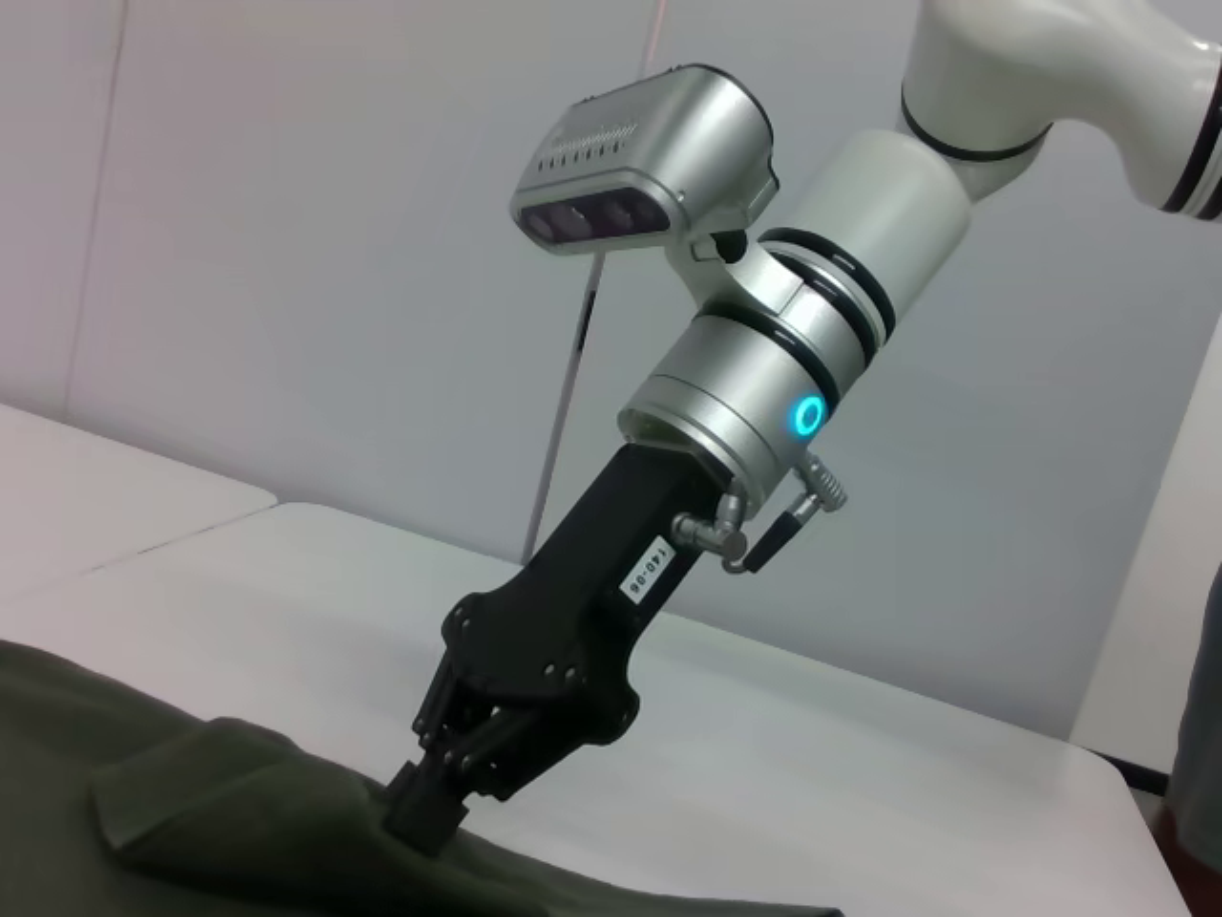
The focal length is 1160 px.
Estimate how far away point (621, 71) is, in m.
0.739
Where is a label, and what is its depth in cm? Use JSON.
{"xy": [659, 554], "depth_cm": 38.2}
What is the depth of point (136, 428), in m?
0.868
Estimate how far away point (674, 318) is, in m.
0.758
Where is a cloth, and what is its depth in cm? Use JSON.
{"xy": [142, 807], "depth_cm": 41.2}
